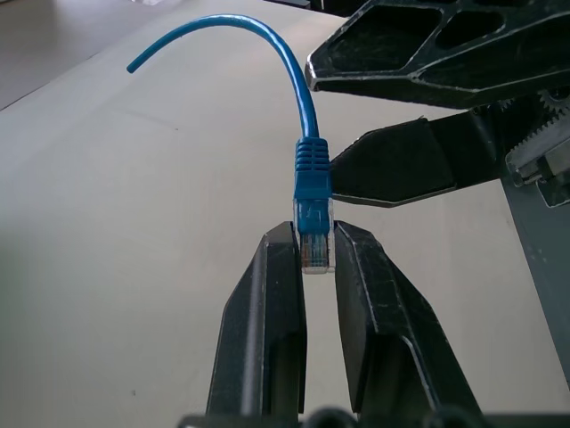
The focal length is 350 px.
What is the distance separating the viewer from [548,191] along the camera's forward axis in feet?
0.344

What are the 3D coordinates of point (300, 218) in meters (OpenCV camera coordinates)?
(0.004, 0.001, 0.095)

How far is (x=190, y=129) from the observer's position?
0.930ft

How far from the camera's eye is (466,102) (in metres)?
0.074

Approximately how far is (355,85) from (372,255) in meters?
0.040

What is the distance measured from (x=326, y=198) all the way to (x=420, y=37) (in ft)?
0.146

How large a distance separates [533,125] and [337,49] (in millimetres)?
64

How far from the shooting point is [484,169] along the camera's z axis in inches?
4.86

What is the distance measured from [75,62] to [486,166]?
1.250 ft

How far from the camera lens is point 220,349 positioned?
0.061m

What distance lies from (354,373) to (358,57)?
0.069 m

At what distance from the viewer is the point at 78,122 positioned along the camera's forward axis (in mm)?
273

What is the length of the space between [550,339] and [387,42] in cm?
18.6

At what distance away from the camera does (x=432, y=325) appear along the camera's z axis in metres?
0.063

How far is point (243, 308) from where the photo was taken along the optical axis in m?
0.065

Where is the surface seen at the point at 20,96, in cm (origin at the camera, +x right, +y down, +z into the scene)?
(-22.2, -10.0, 29.1)

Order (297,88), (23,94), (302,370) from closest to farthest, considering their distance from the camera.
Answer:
(302,370) < (297,88) < (23,94)

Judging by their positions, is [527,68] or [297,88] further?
[297,88]

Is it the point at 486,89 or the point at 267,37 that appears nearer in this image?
the point at 486,89

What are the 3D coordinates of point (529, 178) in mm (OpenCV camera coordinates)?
(78, -12, 112)

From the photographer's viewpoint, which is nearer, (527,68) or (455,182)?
(527,68)

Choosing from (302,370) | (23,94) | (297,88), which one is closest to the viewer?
(302,370)

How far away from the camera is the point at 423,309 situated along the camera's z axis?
0.065 m
